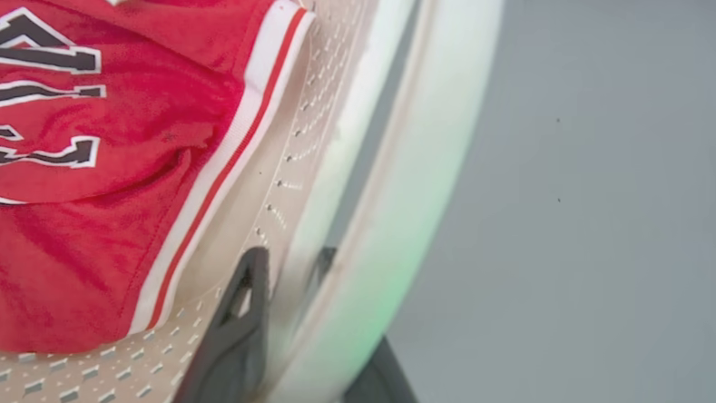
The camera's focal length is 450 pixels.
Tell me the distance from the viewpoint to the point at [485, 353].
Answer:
361 millimetres
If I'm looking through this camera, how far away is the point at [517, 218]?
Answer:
364 millimetres
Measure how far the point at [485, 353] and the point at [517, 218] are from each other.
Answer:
108 millimetres
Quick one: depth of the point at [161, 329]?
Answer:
184 millimetres
